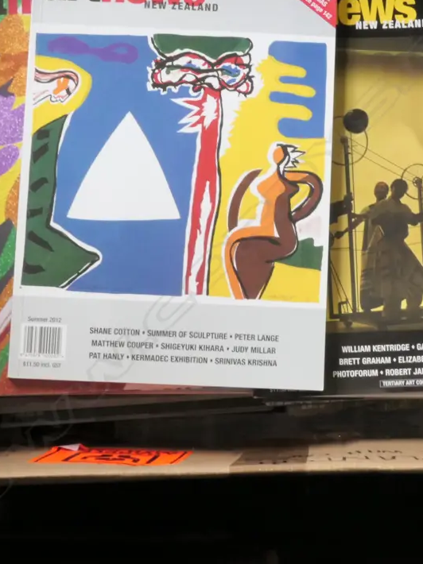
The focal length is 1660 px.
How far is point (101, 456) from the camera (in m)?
1.125
